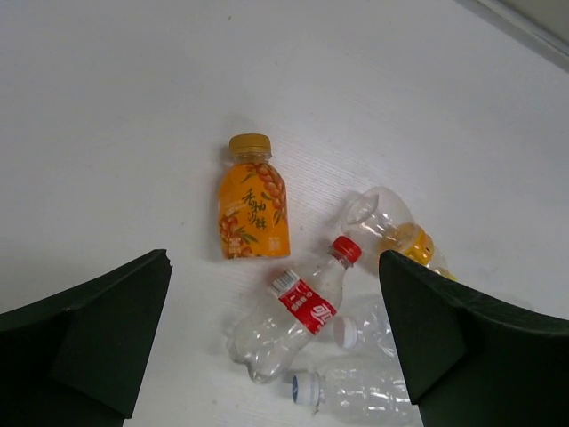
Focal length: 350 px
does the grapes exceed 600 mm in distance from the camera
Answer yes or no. not in view
i need the depth for the red-label bottle 314 mm
